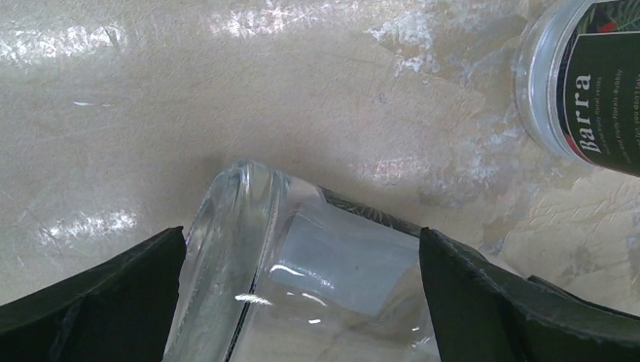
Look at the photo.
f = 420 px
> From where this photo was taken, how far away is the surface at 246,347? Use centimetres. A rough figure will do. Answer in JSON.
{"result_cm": 22}
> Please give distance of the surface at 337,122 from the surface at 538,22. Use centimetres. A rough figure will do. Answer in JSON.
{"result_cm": 12}
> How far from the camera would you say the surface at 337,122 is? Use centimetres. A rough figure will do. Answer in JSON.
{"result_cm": 20}
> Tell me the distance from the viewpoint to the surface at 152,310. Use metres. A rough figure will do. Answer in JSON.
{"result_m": 0.12}
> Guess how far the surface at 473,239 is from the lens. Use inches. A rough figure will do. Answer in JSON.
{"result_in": 10}
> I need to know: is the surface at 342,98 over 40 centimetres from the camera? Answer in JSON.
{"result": false}
